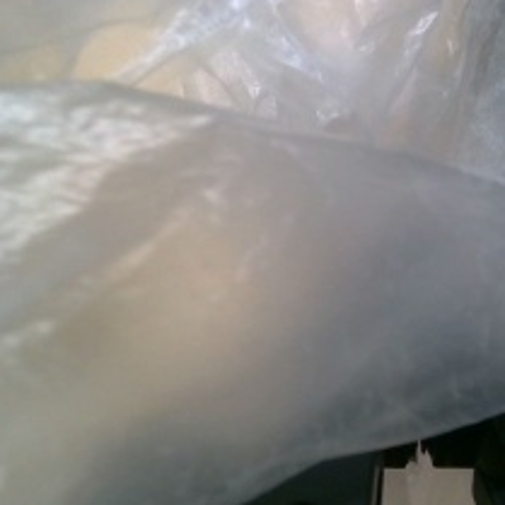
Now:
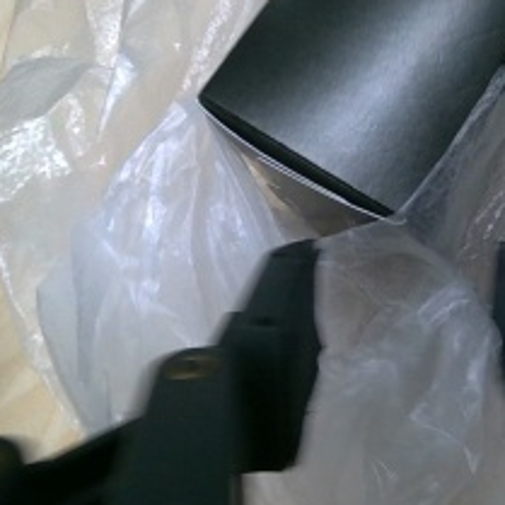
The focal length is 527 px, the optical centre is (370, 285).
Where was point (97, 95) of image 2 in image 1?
out of view
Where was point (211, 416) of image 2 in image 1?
on the gripper
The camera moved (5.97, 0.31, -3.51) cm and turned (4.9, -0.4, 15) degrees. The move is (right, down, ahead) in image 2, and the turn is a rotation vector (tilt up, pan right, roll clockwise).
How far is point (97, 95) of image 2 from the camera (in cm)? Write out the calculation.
Same point in image 1: out of view, so can't triangulate
Depth by eye ≈ 17.1 cm
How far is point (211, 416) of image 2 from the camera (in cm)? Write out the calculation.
Same point in image 1: it moves with the camera, so can't triangulate
Depth by eye ≈ 6.5 cm
